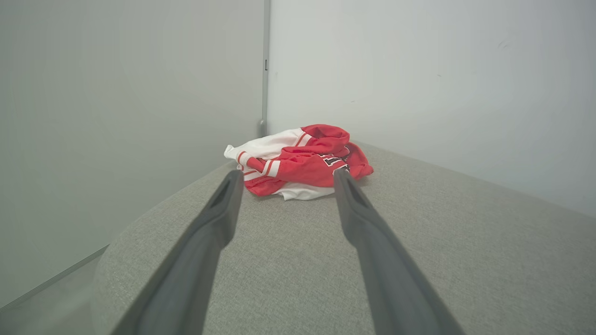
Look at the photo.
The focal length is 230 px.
- Of the two, the point at <323, 90> and the point at <438, 16>, which one is farther back?
- The point at <323, 90>
- Of the two, the point at <277, 105> and the point at <175, 111>, which one is farther back?
- The point at <277, 105>
- Of the two, the point at <475, 141> and the point at <86, 251>, which one is farther back?
- The point at <475, 141>
- How far off is the point at <175, 111> from the point at <475, 141>? A rough figure will do.
- 78 cm
- The point at <247, 17> — depth? A rough figure will do.
- 67 cm
